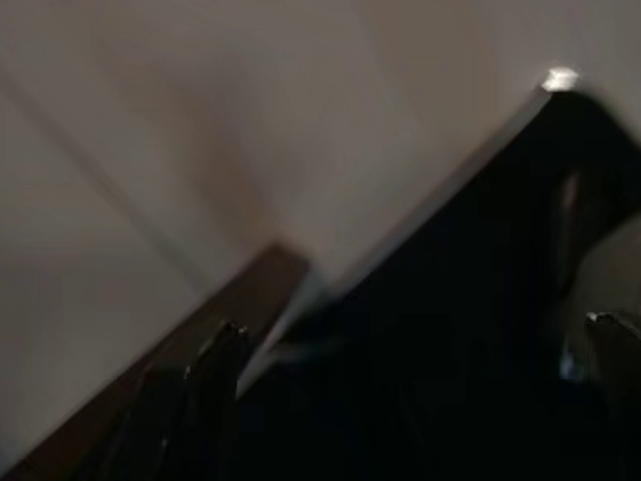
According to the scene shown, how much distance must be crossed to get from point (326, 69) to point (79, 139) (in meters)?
0.271

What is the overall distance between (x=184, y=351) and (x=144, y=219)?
0.646 meters

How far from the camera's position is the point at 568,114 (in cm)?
61.3

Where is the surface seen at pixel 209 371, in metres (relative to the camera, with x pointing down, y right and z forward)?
(0.018, -0.015, 0.094)

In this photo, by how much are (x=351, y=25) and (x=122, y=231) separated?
1.050ft

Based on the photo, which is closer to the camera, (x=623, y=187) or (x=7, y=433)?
(x=623, y=187)

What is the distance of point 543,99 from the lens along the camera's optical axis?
61.4 centimetres

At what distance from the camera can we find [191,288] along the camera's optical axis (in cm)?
72.4

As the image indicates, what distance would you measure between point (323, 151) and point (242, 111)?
0.087 meters

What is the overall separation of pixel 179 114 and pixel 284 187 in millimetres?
127

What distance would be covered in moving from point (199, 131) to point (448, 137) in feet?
0.798

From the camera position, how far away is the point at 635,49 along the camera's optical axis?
0.599 metres

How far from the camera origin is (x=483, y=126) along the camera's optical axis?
2.062 ft

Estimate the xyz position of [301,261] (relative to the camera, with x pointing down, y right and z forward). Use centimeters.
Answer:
(2.1, -1.9, 68.4)

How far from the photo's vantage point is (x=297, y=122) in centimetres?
65.7

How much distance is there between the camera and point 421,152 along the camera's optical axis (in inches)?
25.45

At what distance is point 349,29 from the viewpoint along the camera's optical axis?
0.633m

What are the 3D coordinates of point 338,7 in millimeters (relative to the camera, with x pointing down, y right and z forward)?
(-216, 17, 631)

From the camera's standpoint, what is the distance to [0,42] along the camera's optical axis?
70.9cm
